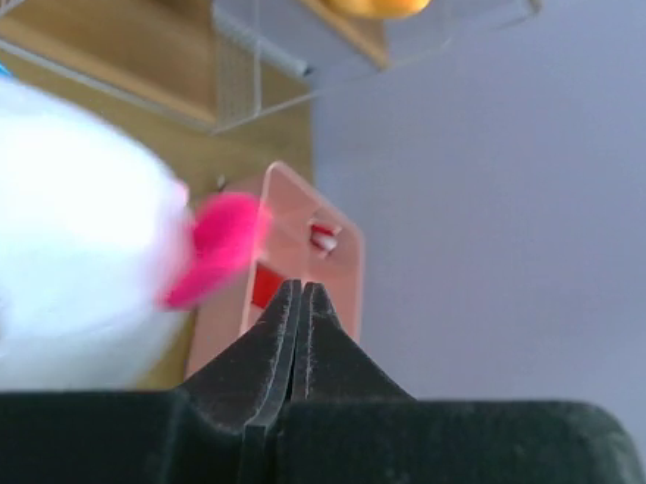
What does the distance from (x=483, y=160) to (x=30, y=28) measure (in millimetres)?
599

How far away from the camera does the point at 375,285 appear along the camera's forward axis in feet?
2.950

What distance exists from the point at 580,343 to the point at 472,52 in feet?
1.484

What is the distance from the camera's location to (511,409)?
3.4 centimetres

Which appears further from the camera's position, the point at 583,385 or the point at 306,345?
the point at 583,385

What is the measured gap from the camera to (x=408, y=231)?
2.895 ft

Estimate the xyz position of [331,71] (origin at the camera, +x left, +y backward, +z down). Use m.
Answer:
(-0.014, -0.998, -0.300)

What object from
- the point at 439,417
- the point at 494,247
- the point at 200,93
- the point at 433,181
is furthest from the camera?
the point at 433,181

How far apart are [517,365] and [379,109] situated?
0.452 m

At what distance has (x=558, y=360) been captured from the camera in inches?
29.30

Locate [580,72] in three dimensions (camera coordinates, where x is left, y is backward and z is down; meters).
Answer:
(-0.354, -0.776, -0.233)

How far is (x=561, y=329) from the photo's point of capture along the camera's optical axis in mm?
748

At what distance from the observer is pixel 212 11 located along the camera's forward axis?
0.757 metres

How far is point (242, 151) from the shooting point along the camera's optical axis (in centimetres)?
78.7

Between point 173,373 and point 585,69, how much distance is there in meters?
0.659

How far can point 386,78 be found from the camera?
0.938 meters

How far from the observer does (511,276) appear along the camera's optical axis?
79.1 cm

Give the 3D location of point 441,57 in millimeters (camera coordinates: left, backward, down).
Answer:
(-186, -891, -289)

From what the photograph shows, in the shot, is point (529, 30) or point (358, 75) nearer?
point (529, 30)

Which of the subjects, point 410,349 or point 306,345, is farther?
point 410,349

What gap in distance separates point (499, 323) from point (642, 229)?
0.217m

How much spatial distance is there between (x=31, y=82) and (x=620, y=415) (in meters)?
0.748

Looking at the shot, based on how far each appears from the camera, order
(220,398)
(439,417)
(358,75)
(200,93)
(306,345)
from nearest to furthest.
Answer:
(439,417) < (220,398) < (306,345) < (200,93) < (358,75)
